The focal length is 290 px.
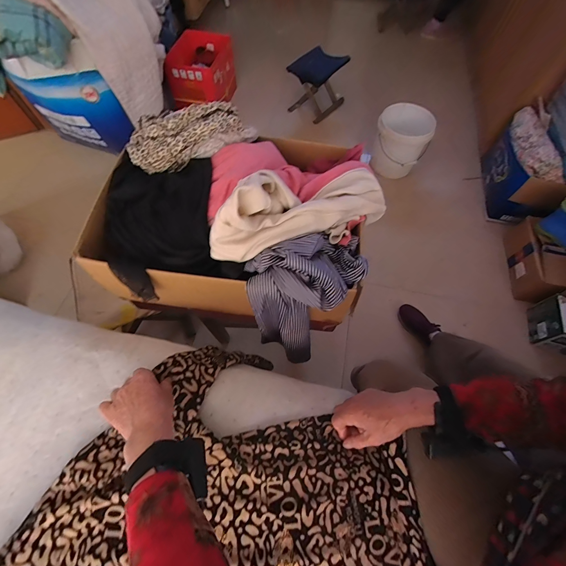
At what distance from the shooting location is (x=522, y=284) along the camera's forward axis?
1151 millimetres

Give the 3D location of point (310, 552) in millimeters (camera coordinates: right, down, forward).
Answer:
(36, 355, 379)

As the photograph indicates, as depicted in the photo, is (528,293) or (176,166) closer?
(176,166)

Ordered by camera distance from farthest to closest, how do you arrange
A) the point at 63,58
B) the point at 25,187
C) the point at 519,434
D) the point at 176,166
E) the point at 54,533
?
the point at 25,187
the point at 63,58
the point at 176,166
the point at 54,533
the point at 519,434

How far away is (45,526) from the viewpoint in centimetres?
37.3

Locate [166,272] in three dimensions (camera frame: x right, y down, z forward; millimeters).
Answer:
(-186, -16, 460)

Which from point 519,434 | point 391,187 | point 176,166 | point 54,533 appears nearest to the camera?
point 519,434

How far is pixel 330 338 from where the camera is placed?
44.09 inches

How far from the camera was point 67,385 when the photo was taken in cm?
46.2

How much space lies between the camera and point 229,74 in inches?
61.90

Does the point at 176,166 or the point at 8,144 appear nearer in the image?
the point at 176,166

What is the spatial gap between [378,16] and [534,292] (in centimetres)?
214.4

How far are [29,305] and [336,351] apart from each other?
1.284 meters

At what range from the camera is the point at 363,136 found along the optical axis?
1.770 metres

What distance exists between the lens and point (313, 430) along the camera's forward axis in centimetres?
45.5

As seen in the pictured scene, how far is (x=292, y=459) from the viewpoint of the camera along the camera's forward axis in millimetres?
431

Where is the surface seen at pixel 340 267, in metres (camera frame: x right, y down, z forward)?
(0.091, -0.025, 0.454)

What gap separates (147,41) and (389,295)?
1.438 metres

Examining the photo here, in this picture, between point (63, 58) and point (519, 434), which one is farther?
point (63, 58)

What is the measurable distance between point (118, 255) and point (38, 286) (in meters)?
1.108

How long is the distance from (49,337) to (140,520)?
0.387 meters

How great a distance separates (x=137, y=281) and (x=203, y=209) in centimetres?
15.9

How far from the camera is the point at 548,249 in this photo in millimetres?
1096
